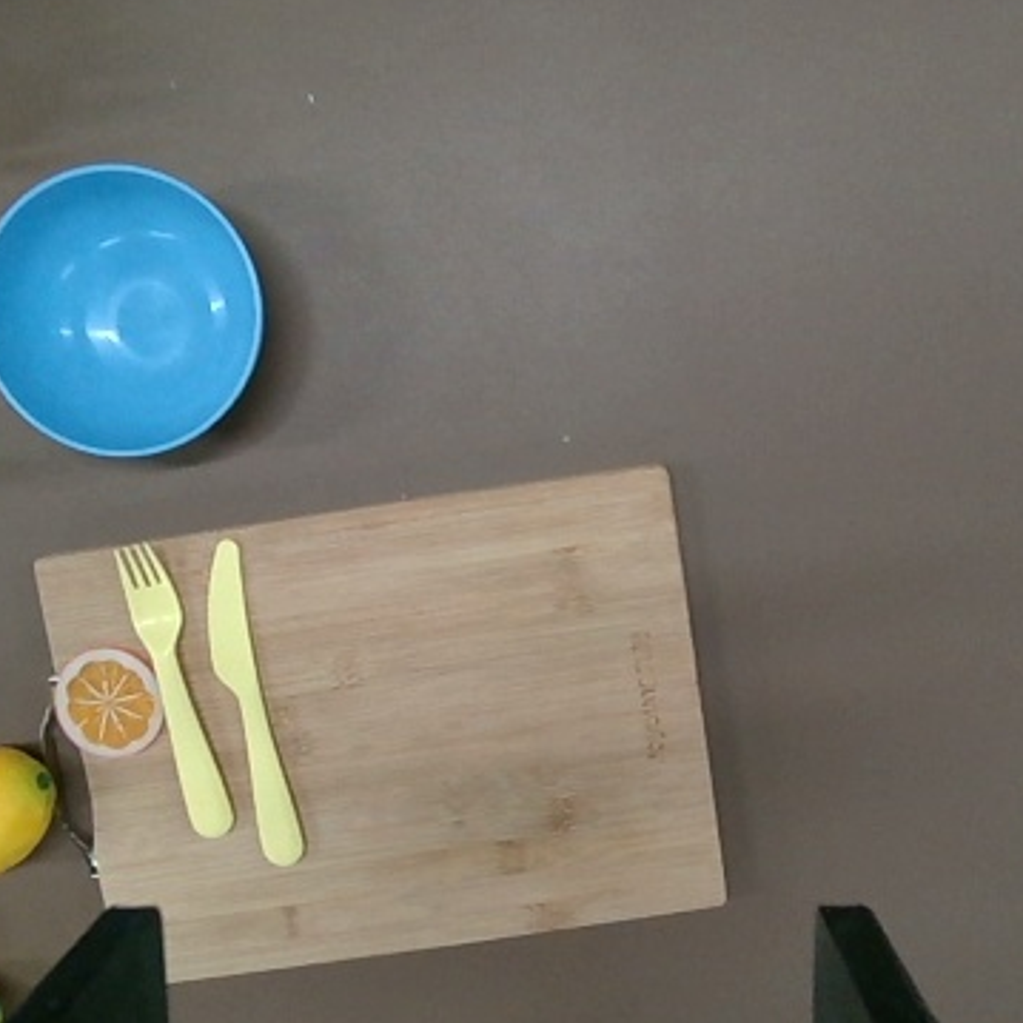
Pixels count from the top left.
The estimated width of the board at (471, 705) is 23.9cm.
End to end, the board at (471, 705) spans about 34.4cm.
